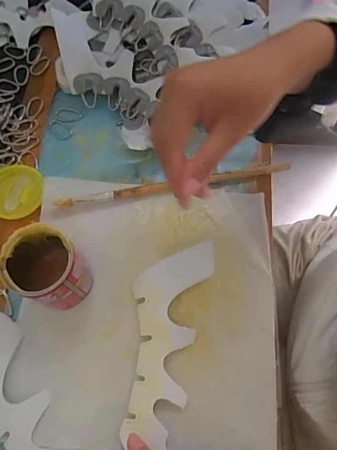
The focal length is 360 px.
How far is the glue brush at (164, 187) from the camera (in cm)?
40.4
